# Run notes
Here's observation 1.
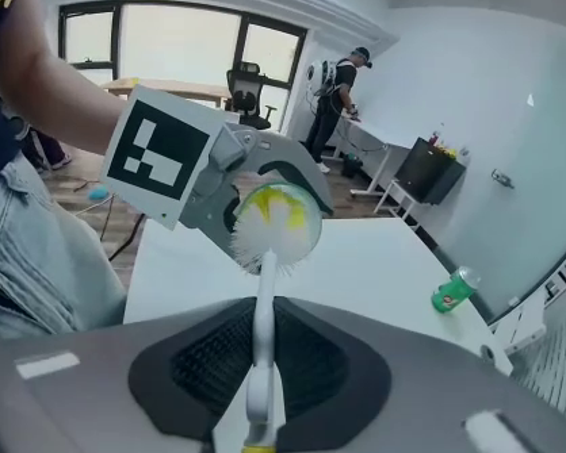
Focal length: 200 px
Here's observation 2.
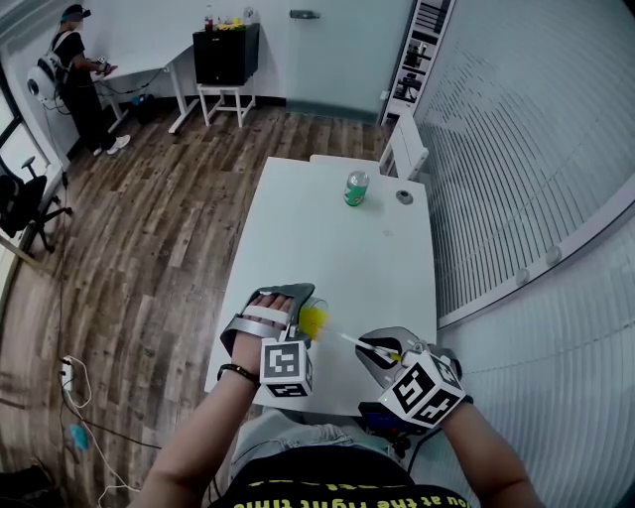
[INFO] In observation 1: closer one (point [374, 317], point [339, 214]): point [374, 317]
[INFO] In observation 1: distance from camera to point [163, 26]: 1.62 metres
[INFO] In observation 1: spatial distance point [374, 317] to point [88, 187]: 2.22 metres
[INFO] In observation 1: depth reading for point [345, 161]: 2.76 metres
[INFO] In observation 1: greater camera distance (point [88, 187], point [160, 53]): point [160, 53]
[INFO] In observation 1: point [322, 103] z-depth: 2.15 metres
